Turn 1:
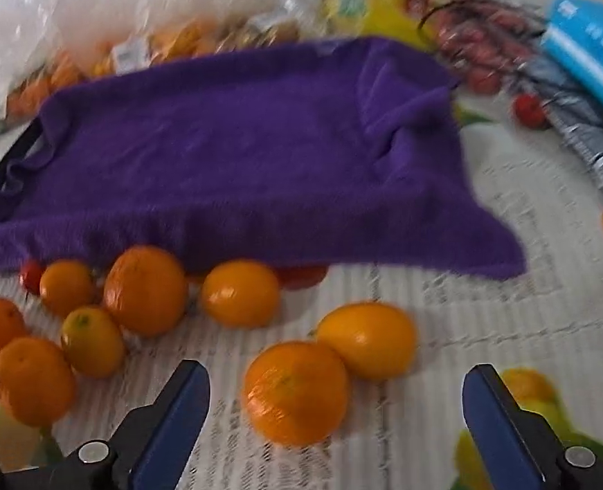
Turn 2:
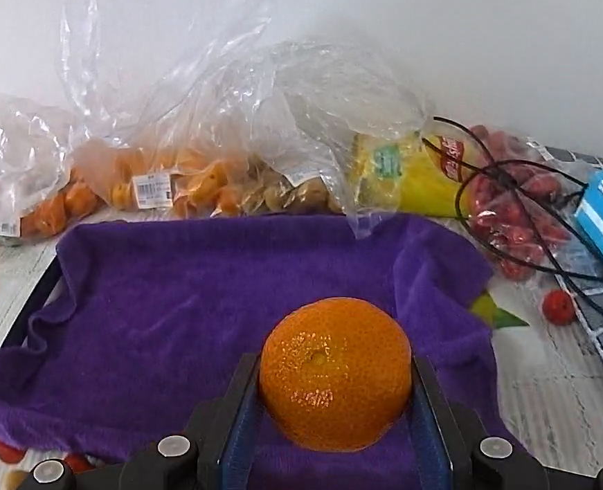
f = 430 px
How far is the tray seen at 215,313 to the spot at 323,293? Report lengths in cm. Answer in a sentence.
The tray seen at 215,313 and the spot at 323,293 are 8.5cm apart.
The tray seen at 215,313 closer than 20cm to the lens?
No
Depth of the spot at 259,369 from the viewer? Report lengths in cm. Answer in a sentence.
The spot at 259,369 is at a depth of 10.6cm.
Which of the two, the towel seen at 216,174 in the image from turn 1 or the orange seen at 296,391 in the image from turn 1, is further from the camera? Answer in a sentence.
As for the towel seen at 216,174 in the image from turn 1 and the orange seen at 296,391 in the image from turn 1, the farther away is the towel.
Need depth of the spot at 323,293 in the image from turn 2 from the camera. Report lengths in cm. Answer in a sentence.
The range from the camera to the spot at 323,293 in the image from turn 2 is 33.1cm.
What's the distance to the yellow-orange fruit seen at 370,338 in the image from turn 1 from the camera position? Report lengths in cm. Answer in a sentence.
The yellow-orange fruit seen at 370,338 in the image from turn 1 appears at a camera distance of 16.1cm.
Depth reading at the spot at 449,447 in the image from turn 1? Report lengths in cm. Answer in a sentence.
The spot at 449,447 in the image from turn 1 sits 14.9cm from the camera.
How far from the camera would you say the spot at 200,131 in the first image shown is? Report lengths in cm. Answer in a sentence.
The z-distance from the camera to the spot at 200,131 in the first image shown is 31.9cm.
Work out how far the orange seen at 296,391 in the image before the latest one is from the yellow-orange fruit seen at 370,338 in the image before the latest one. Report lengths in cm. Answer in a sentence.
Going straight from the orange seen at 296,391 in the image before the latest one to the yellow-orange fruit seen at 370,338 in the image before the latest one covers 3.6cm.
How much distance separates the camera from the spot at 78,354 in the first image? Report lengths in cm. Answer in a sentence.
The camera is separated from the spot at 78,354 in the first image by 17.4cm.
